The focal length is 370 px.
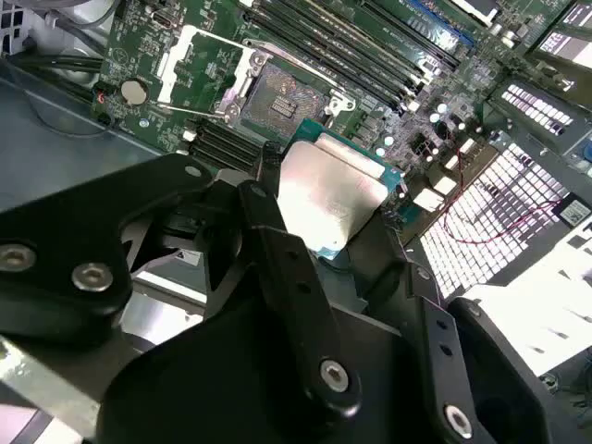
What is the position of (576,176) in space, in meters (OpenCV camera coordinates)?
(0.172, -0.027, 0.221)

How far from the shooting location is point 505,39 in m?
0.216

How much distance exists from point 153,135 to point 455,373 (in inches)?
12.35

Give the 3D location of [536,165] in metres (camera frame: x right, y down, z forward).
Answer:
(0.169, -0.038, 0.253)

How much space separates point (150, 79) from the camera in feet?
0.974

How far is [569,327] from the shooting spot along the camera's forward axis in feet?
1.638

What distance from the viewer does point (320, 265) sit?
1.098 feet

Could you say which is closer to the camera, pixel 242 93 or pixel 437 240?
pixel 242 93

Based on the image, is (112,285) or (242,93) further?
(242,93)

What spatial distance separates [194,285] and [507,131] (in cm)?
26.7

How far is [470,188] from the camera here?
305mm

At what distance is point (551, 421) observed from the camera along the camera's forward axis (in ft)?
0.262

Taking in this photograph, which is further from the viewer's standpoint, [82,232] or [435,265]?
[435,265]

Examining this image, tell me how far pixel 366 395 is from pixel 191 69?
0.944ft

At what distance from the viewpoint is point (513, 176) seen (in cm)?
26.8

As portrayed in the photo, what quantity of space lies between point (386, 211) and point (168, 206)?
92 mm

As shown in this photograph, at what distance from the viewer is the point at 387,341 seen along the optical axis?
8.6 centimetres

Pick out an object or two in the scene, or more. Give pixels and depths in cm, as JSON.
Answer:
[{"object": "cpu cover", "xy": [173, 67], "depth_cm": 24.8}]
